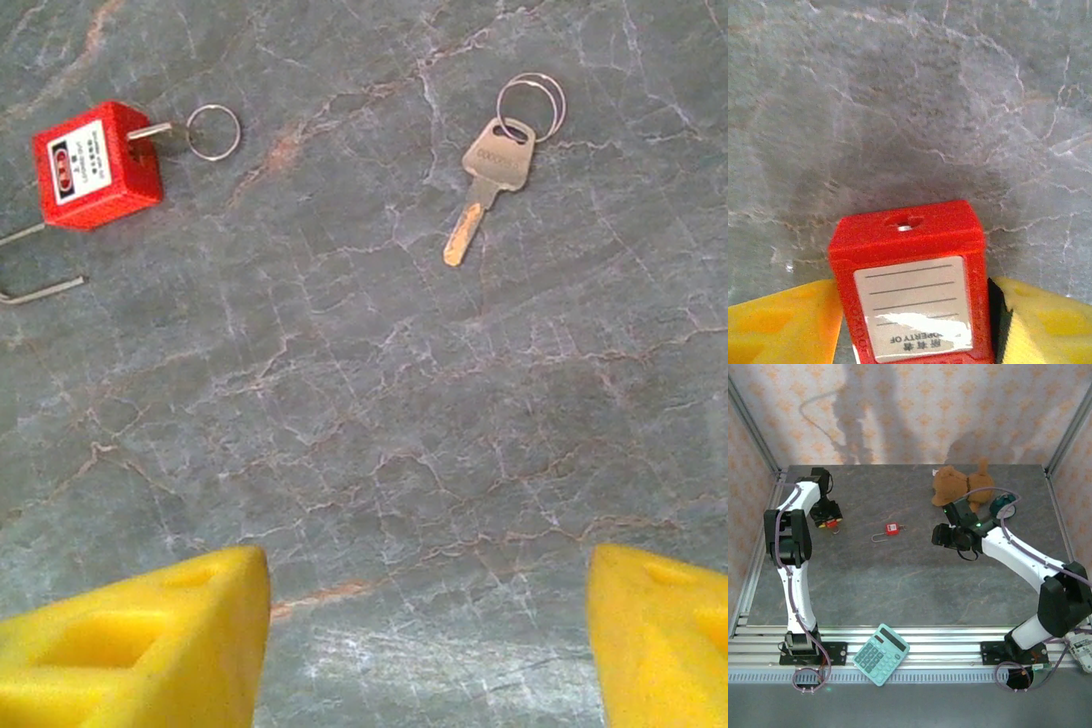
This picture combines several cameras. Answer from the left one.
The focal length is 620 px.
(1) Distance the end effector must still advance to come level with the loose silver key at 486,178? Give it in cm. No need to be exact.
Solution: 15 cm.
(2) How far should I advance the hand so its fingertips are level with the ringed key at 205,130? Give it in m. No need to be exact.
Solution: The ringed key at 205,130 is 0.19 m ahead.
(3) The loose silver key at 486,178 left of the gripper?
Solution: no
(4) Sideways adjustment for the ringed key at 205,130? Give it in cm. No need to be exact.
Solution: About 9 cm to the left.
